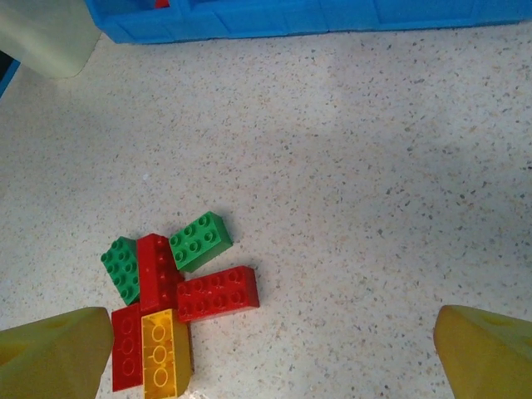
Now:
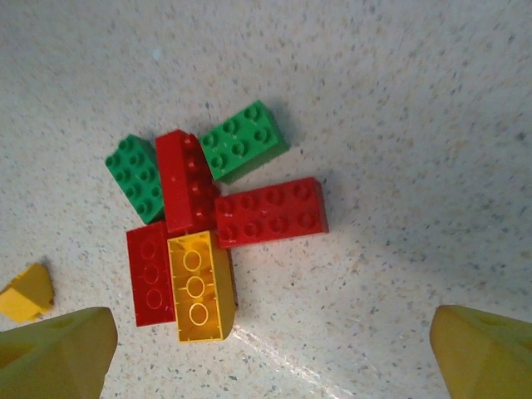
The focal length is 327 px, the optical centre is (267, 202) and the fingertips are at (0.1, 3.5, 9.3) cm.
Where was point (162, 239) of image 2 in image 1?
[138, 317]
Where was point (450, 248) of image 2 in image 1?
[341, 314]
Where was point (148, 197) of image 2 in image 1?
[130, 284]
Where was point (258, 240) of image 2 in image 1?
[205, 314]
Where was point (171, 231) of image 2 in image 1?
[143, 310]
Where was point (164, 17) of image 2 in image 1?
[152, 150]
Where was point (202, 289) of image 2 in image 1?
[164, 356]
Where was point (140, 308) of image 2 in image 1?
[117, 375]
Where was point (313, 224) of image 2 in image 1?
[242, 300]
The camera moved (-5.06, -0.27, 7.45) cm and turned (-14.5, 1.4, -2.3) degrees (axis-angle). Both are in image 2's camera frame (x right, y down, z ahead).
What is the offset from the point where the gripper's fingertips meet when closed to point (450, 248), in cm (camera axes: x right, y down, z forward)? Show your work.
Match in image 1: (341, 314)
Lens distortion: small
Without the rotation = (341, 314) rotated by (14.5, -1.4, 2.3) degrees = (326, 229)
Parallax in x = 326 - 450 = -124 px
Pixels from centre = 326 - 267 = 59 px
Depth = (focal length · move right - pixels from centre · move ahead) / parallax = (327 · (-5.06) - 59 · 7.45) / (-124) = (-1654.62 - 439.55) / (-124) = -2094.17 / (-124) = 16.9 cm
Right of the camera = (x - centre x) · depth / focal length = (450 - 267) · 16.9 / 327 = 9.5 cm
Down from the camera = (y - centre y) · depth / focal length = (248 - 202) · 16.9 / 327 = 2.4 cm
From the fingertips = (right, down, depth) - fingertips = (9.5, 2.4, 16.9) - (0.1, 3.5, 9.3) = (9.4, -1.1, 7.6) cm
Would closing now pinch that exact spot? no
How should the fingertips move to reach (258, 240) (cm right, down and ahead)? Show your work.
Match in image 1: (205, 314)
Lens distortion: small
Without the rotation = (205, 314) rotated by (14.5, -1.4, 2.3) degrees = (197, 225)
Parallax in x = 197 - 258 = -61 px
Pixels from centre = 197 - 267 = -70 px
Depth = (focal length · move right - pixels from centre · move ahead) / parallax = (327 · (-5.06) - (-70) · 7.45) / (-61) = (-1654.62 - (-521.5)) / (-61) = -1133.12 / (-61) = 18.6 cm
Right of the camera = (x - centre x) · depth / focal length = (258 - 267) · 18.6 / 327 = -0.5 cm
Down from the camera = (y - centre y) · depth / focal length = (240 - 202) · 18.6 / 327 = 2.2 cm
From the fingertips = (right, down, depth) - fingertips = (-0.5, 2.2, 18.6) - (0.1, 3.5, 9.3) = (-0.6, -1.3, 9.3) cm
Would closing now pinch that exact spot? no
